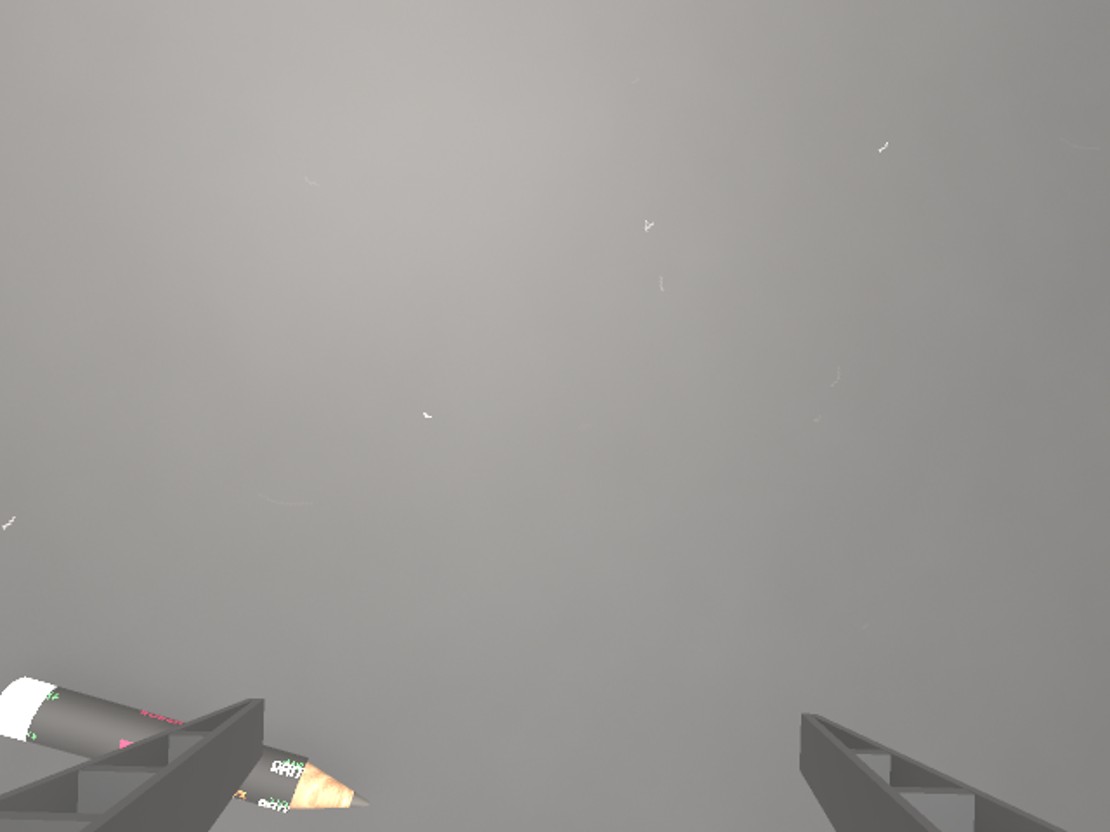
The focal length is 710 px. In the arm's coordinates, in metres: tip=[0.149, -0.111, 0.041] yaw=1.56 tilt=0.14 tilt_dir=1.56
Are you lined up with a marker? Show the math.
Marker: pixel (125, 723)
Spot straight below the gripper: (505, 624)
Gap right in the picture ≈ -0.093 m
Gap up in the picture ≈ -0.020 m
Picture right, in the arm's axes = (cos(yaw), sin(yaw)) = (cos(1.56), sin(1.56)) = (0.011, 1.000)
Picture up, in the arm's axes = (-sin(yaw), cos(yaw)) = (-1.000, 0.011)
Move = gap right * picture right + gap up * picture up = -0.093 * (0.011, 1.000) + (-0.020) * (-1.000, 0.011) = (0.019, -0.093) m
Target = tip + move = (0.149, -0.111) + (0.019, -0.093) = (0.168, -0.204) m
Length of the move = sqrt(0.019^2 + (-0.093)^2) = 0.095 m
Lined up (within 0.02 m)? 0.095 >= 0.02, so no
